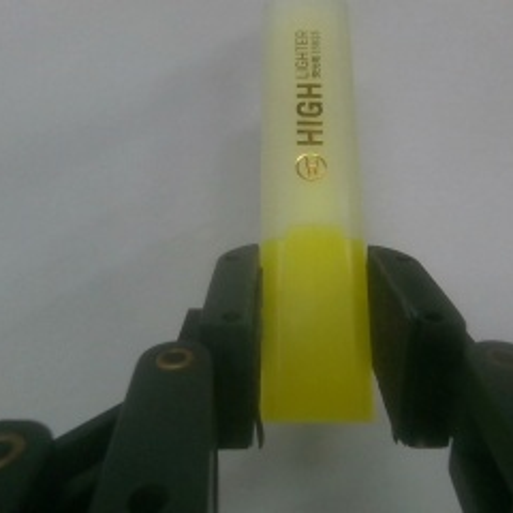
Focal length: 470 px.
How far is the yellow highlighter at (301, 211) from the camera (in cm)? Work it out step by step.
Actual size ≈ 2.1 cm
Endpoints: (261, 211), (360, 211)
Apparent size = 360 - 261 = 99 px
Depth = focal length · actual size / apparent size = 470 · 2.1 / 99 = 10.0 cm
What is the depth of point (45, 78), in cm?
17.4
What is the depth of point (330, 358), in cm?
8.8
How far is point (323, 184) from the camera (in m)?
0.099
